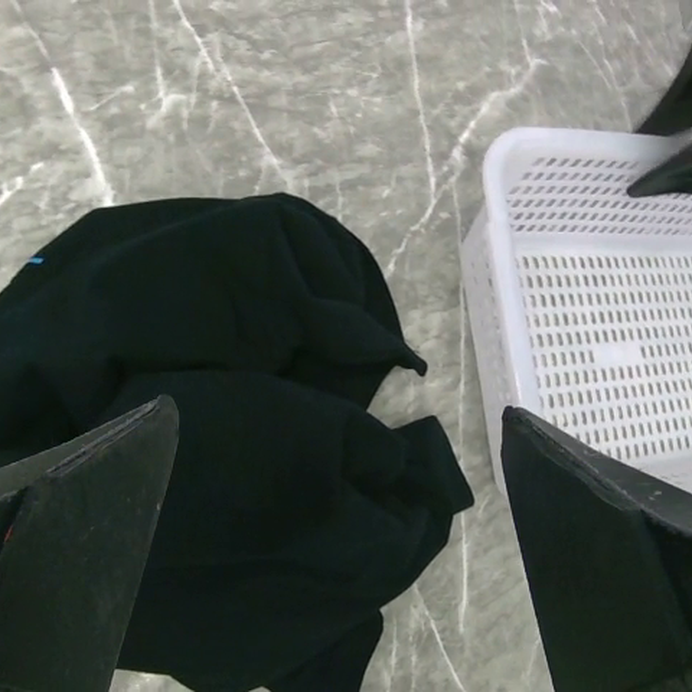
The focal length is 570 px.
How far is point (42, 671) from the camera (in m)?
0.089
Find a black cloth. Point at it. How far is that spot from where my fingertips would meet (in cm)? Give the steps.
Where the fingertips would meet: at (337, 416), depth ≈ 14.9 cm
Black cloth: at (244, 309), depth ≈ 28.7 cm
Ahead = object depth - fingertip depth = 28.7 - 14.9 = 13.8 cm
Right of the fingertips ≈ -5.3 cm
Down from the fingertips ≈ -3.8 cm
Distance = sqrt(ahead^2 + right^2 + down^2) = sqrt(13.8^2 + (-5.3)^2 + (-3.8)^2) = 15.3 cm
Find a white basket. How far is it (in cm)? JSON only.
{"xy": [652, 325], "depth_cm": 49.2}
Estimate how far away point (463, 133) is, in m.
0.460
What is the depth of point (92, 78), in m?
0.363
